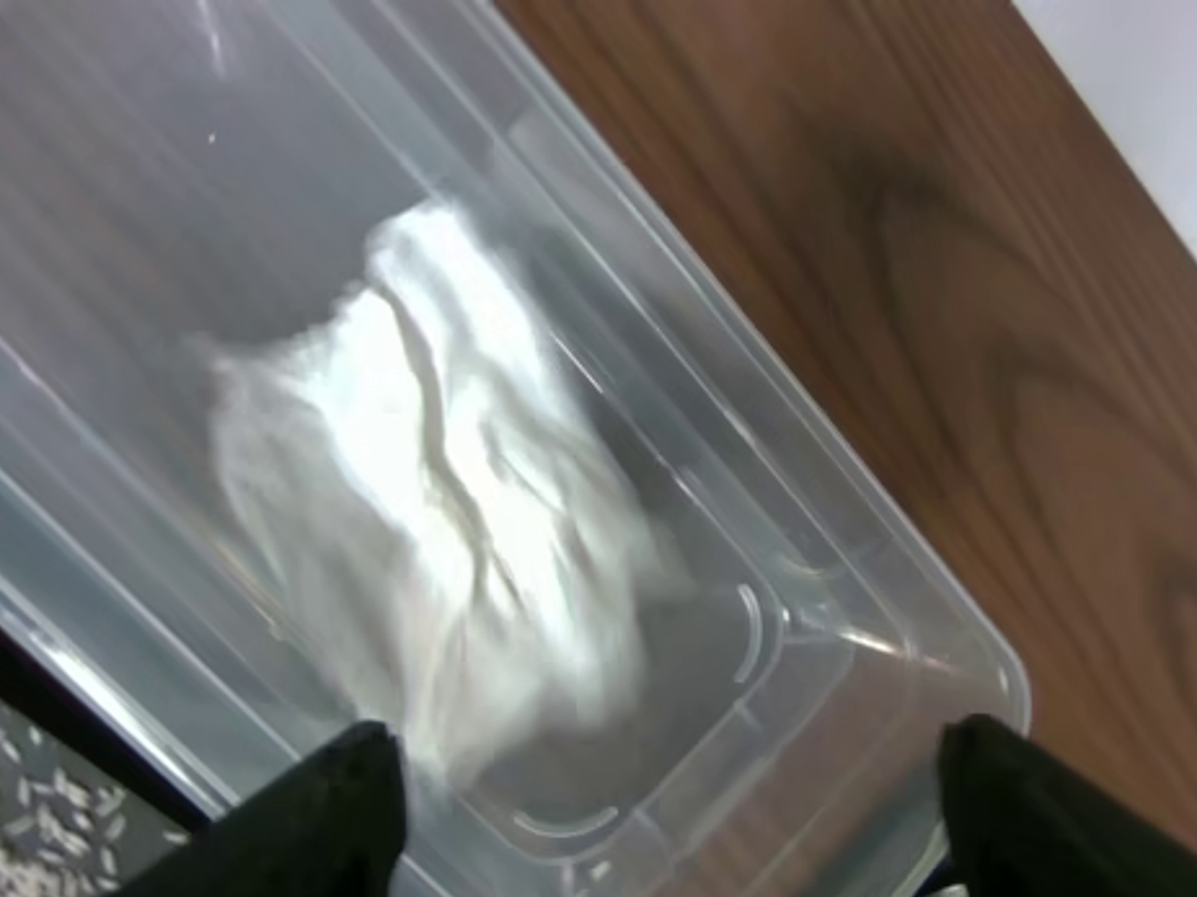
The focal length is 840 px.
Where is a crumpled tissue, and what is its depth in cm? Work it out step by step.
Pixel: (440, 505)
Endpoints: (334, 308), (553, 724)
Span in the image = √((553 - 334)² + (724 - 308)²) = 470 px
Actual span ≈ 13.9 cm
Depth = focal length × actual span / span in the image = 840 × 13.9 / 470 = 24.8 cm
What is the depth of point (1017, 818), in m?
0.077
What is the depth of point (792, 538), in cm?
28.0
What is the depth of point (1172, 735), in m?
0.326
